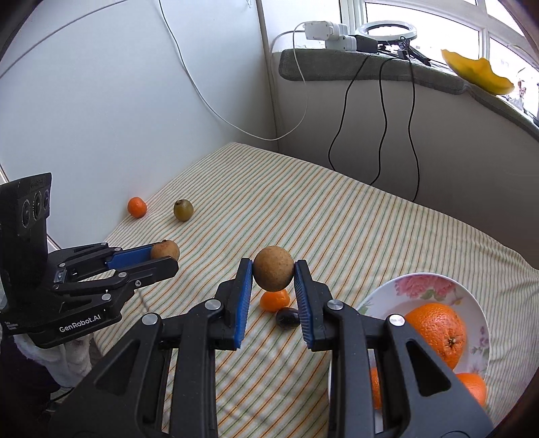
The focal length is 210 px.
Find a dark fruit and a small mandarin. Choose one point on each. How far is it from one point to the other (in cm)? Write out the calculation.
Dark fruit: at (287, 318), depth ≈ 17.0 cm
Small mandarin: at (276, 301), depth ≈ 18.5 cm
Gap across the image ≈ 1.5 cm
Depth gap = 18.5 - 17.0 = 1.5 cm
Distance = √(gap across the image² + depth gap²) = √(1.5² + 1.5²) = 2.1 cm
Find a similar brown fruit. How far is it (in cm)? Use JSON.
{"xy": [273, 276], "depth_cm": 10.8}
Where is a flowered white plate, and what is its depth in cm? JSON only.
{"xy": [421, 283], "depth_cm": 15.8}
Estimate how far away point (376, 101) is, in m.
0.330
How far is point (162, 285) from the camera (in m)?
0.227
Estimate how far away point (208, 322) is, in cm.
6.7
